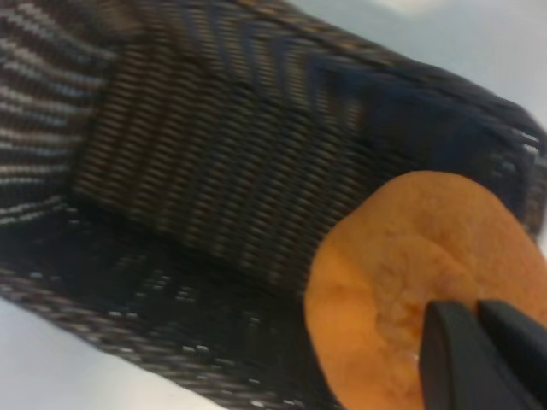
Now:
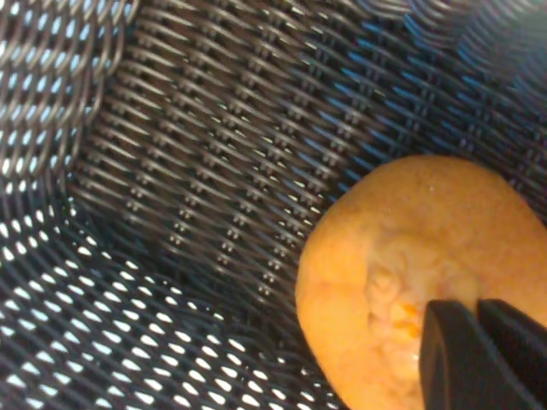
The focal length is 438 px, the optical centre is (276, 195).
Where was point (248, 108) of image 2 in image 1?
[173, 140]
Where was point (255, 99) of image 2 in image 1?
[177, 135]
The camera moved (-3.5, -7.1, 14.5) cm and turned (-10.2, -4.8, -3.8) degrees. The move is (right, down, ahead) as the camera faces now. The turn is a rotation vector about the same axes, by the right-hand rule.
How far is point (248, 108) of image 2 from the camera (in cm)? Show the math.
In image 1: (173, 140)
Lens distortion: small
Corrected for the turn = (173, 140) rotated by (10.2, 4.8, 3.8) degrees = (214, 54)
Shift in y = 54 − 108 = -54 px
Pixels from centre = 54 − 195 = -141 px
Depth = (focal length × move down − pixels from centre × move ahead) ÷ shift = (438 × (-7.1) − (-141) × 14.5) ÷ (-54) = (-3109.8 − (-2044.5)) ÷ (-54) = -1065.3 ÷ (-54) = 19.7 cm
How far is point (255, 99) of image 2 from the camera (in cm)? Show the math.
In image 1: (177, 135)
Lens distortion: small
Corrected for the turn = (177, 135) rotated by (10.2, 4.8, 3.8) degrees = (219, 49)
Shift in y = 49 − 99 = -50 px
Pixels from centre = 49 − 195 = -146 px
Depth = (focal length × move down − pixels from centre × move ahead) ÷ shift = (438 × (-7.1) − (-146) × 14.5) ÷ (-50) = (-3109.8 − (-2117)) ÷ (-50) = -992.8 ÷ (-50) = 19.9 cm
